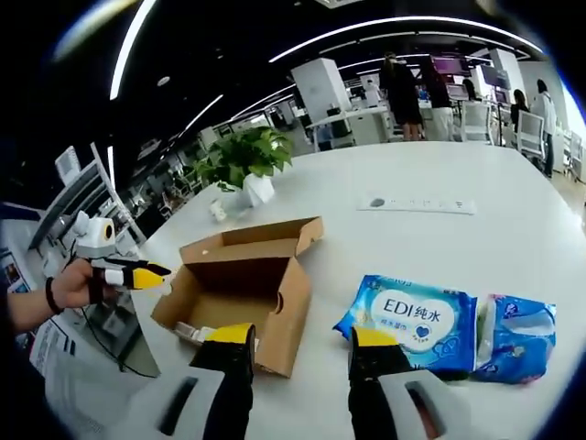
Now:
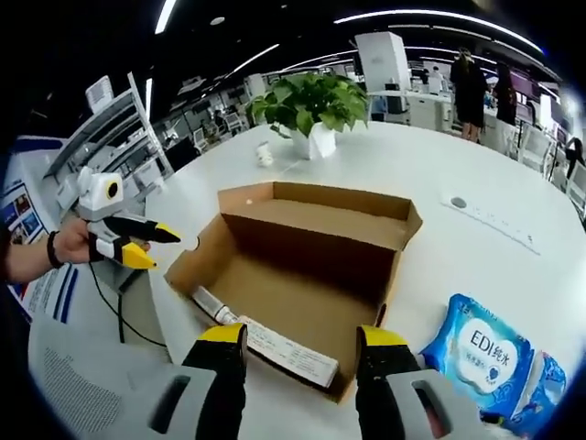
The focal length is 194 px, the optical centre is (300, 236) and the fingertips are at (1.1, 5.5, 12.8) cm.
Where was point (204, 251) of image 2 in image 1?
[177, 294]
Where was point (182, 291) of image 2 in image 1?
[167, 325]
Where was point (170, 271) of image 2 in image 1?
[155, 312]
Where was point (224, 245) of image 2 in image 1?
[191, 287]
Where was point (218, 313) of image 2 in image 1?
[192, 334]
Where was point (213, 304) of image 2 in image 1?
[189, 330]
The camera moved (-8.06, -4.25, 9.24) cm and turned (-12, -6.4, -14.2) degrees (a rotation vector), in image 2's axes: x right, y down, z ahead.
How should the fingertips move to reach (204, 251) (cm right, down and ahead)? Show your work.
Match in image 1: (177, 294)
Lens distortion: too large to triangulate
Depth by eye: about 30.2 cm
Right of the camera: about -16.4 cm
Down from the camera: about 2.6 cm
From the fingertips = (right, down, depth) - fingertips = (-16.4, 2.6, 30.2) - (1.1, 5.5, 12.8) = (-17.5, -2.9, 17.4) cm
Is that point where the fingertips would close? no
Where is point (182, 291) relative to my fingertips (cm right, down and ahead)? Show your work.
Match in image 1: (167, 325)
Lens distortion: too large to triangulate
Depth by eye: about 27.1 cm
Right of the camera: about -19.7 cm
Down from the camera: about 9.1 cm
From the fingertips = (right, down, depth) - fingertips = (-19.7, 9.1, 27.1) - (1.1, 5.5, 12.8) = (-20.8, 3.6, 14.3) cm
Is that point where the fingertips would close? no
